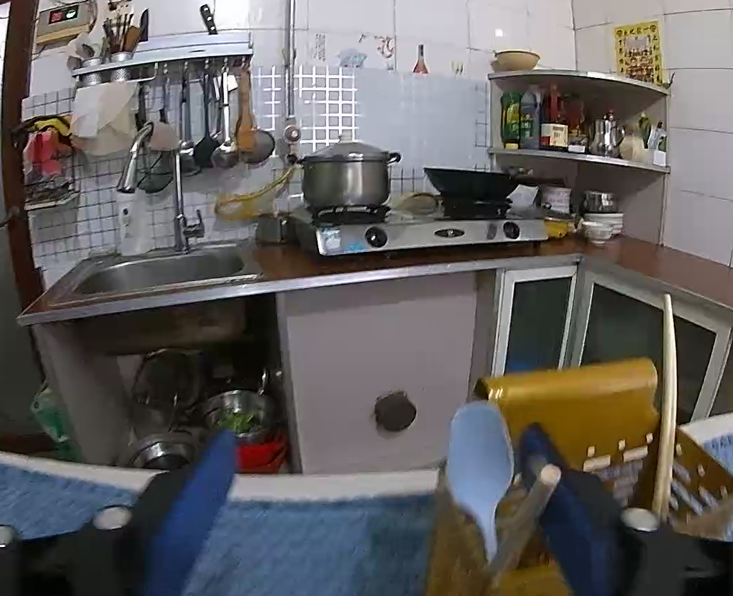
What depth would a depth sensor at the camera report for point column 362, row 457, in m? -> 1.225 m.
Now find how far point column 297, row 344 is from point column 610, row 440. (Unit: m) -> 0.870 m.
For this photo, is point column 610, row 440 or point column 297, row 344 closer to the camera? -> Point column 610, row 440.
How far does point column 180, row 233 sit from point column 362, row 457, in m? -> 0.857 m.
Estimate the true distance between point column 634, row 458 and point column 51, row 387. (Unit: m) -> 1.059 m.
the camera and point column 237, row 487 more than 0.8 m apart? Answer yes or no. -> No.
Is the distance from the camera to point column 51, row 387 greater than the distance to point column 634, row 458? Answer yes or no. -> Yes.
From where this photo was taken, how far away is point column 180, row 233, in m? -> 1.219 m.
